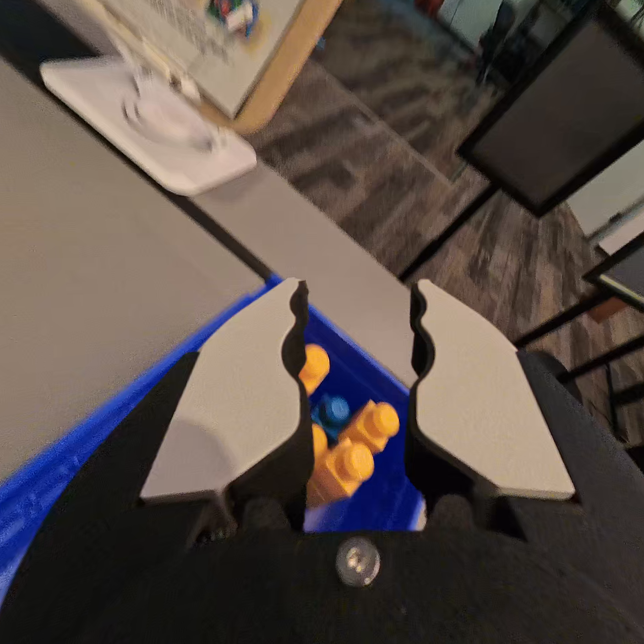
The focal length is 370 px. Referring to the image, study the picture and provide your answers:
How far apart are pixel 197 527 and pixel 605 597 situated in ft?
0.190

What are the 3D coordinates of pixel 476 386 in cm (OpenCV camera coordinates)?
(3.5, 1.4, 8.1)

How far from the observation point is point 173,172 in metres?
0.479

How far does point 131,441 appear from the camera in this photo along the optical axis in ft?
0.252

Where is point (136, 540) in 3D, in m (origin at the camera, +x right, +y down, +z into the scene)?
(-0.028, 0.033, 0.061)

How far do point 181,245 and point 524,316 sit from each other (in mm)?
2160

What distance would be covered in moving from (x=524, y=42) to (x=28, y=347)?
6.222 m

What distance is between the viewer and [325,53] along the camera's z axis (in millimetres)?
2801

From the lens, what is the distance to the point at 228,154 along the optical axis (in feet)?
1.776

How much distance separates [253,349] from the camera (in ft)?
0.321

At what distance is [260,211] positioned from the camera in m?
0.519

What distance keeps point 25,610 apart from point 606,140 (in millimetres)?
875

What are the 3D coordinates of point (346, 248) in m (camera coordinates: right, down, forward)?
(0.040, -0.115, 0.561)

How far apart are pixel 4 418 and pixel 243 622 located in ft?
1.091

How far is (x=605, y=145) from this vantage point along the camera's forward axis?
24.26 inches

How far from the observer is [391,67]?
3.380 metres

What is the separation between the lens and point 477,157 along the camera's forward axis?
2.323 ft
